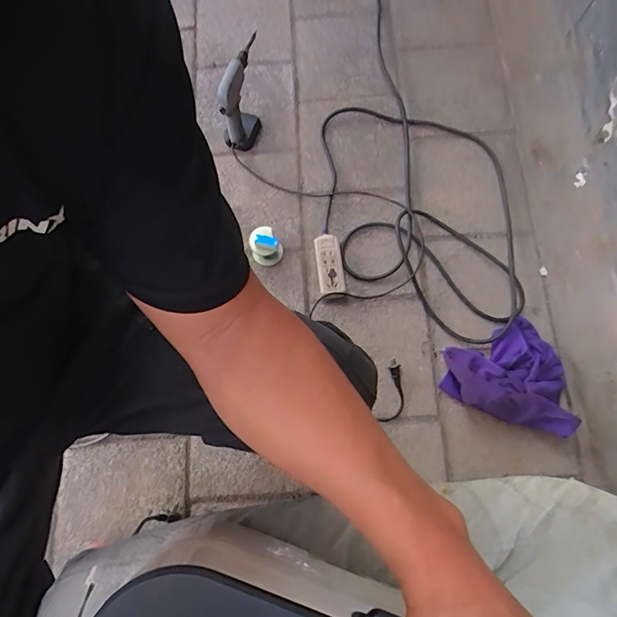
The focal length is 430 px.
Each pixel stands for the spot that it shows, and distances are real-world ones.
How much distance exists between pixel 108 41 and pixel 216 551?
329 mm

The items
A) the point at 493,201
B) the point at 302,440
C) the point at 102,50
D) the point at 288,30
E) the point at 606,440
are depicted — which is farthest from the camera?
the point at 288,30

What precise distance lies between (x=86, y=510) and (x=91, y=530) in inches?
1.43

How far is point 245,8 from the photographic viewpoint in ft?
3.595

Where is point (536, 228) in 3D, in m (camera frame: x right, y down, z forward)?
(0.485, -0.171, 0.913)

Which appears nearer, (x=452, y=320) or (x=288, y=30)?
(x=452, y=320)

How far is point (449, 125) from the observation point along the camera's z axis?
102.2cm

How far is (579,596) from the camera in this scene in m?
0.365

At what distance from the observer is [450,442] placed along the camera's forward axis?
0.830 m

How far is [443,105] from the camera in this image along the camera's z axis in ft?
3.492

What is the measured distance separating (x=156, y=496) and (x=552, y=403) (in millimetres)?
769

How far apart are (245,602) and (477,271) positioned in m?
0.802

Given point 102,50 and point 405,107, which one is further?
point 405,107

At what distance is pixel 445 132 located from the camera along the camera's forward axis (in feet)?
3.334

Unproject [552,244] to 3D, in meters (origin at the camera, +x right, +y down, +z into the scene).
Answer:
(0.508, -0.134, 0.895)

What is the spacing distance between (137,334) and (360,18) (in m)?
1.015

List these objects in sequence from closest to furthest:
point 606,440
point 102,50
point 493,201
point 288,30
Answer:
point 102,50, point 606,440, point 493,201, point 288,30

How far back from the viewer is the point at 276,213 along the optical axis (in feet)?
3.153

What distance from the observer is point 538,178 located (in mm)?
1017

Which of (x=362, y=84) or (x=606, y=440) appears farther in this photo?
(x=362, y=84)

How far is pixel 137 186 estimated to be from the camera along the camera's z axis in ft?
0.807

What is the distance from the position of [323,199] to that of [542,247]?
1.561ft

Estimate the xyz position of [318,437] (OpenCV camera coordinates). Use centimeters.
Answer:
(0.7, 9.1, 30.2)
